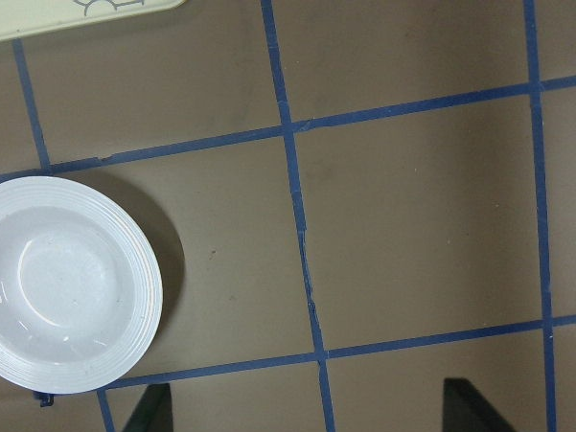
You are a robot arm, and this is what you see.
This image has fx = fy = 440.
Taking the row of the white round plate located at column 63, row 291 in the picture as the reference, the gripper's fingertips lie below it.
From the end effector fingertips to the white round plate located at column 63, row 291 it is 383 mm.
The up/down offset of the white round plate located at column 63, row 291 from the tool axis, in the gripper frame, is 35 mm down.
